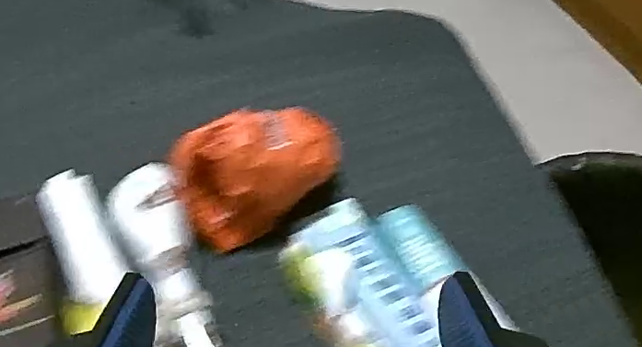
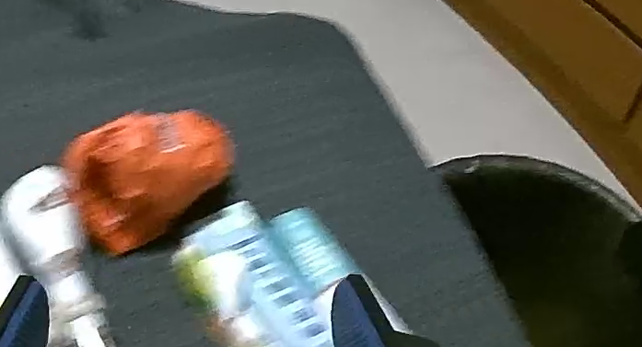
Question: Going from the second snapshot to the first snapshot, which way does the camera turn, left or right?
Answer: Left.

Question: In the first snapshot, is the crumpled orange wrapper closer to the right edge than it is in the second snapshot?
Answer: Yes.

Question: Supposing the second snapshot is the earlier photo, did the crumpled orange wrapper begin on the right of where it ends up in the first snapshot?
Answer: No.

